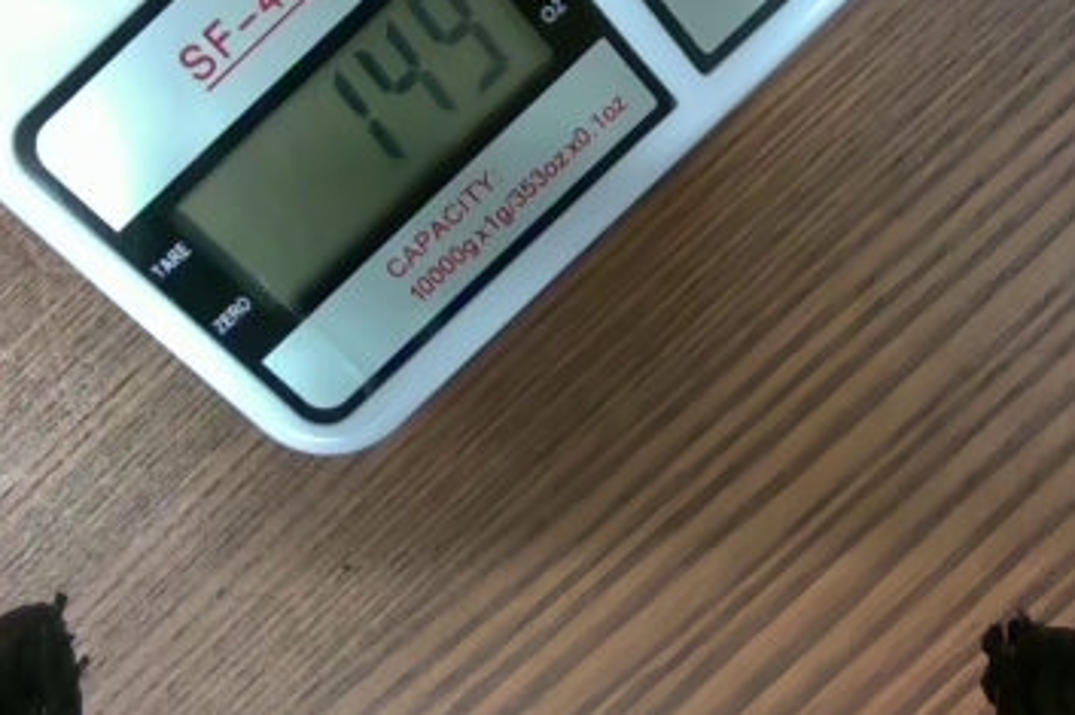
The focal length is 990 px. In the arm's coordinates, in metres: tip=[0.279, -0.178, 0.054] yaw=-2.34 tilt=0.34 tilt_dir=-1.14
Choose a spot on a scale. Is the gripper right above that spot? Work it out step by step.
Scale: pixel (318, 22)
Spot straight below the gripper: (503, 465)
Error right in the image ≈ -0.025 m
Error up in the image ≈ 0.066 m
Image right, in the arm's axes = (cos(yaw), sin(yaw)) = (cos(-2.34), sin(-2.34)) = (-0.696, -0.718)
Image up, in the arm's axes = (-sin(yaw), cos(yaw)) = (0.718, -0.696)
Move = error right × image right + error up × image up = -0.025 × (-0.696, -0.718) + 0.066 × (0.718, -0.696) = (0.065, -0.028) m
Target = tip + move = (0.279, -0.178) + (0.065, -0.028) = (0.344, -0.206) m
Length of the move = √(0.065² + (-0.028)²) = 0.071 m
Lined up (within 0.02 m)? 0.071 ≥ 0.02, so no
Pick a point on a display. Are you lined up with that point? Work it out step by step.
Display: pixel (357, 138)
Spot straight below the gripper: (503, 465)
Error right in the image ≈ -0.021 m
Error up in the image ≈ 0.052 m
Image right, in the arm's axes = (cos(yaw), sin(yaw)) = (cos(-2.34), sin(-2.34)) = (-0.696, -0.718)
Image up, in the arm's axes = (-sin(yaw), cos(yaw)) = (0.718, -0.696)
Move = error right × image right + error up × image up = -0.021 × (-0.696, -0.718) + 0.052 × (0.718, -0.696) = (0.052, -0.021) m
Target = tip + move = (0.279, -0.178) + (0.052, -0.021) = (0.331, -0.199) m
Length of the move = √(0.052² + (-0.021)²) = 0.056 m
Lined up (within 0.02 m)? 0.056 ≥ 0.02, so no
